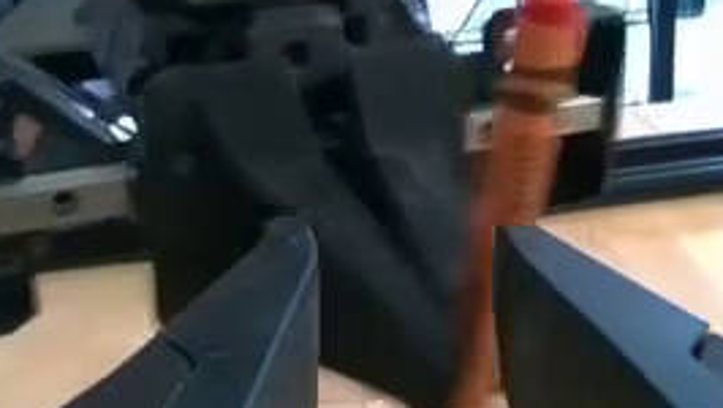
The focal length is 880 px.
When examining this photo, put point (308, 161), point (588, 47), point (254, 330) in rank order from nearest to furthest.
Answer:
point (254, 330) < point (308, 161) < point (588, 47)

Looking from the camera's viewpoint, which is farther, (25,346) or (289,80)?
(25,346)

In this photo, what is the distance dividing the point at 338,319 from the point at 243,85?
5.0 centimetres

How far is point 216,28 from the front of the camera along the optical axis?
20.0 cm

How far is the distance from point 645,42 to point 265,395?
2.821 meters

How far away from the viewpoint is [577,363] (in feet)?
0.265

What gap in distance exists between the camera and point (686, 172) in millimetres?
672

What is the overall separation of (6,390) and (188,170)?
40.2 cm

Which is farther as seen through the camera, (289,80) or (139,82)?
(139,82)

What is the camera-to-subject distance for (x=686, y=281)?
568 mm

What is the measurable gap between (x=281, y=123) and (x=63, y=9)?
1.010 metres

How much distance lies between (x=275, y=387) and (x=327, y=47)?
0.131 metres

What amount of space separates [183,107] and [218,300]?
94mm

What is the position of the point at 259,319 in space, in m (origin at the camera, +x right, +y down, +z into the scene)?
(-0.009, 0.010, 0.077)

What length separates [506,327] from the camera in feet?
0.331

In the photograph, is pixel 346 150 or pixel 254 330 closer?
pixel 254 330

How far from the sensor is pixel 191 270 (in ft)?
0.589

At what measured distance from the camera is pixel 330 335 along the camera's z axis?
158mm

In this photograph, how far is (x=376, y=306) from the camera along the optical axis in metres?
0.147

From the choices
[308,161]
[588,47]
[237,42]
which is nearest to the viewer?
[308,161]

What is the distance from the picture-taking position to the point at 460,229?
0.159 metres

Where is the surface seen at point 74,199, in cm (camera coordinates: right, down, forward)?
(-6.0, -0.1, 18.3)

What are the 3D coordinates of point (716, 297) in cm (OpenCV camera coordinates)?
(21.5, 5.5, 55.0)
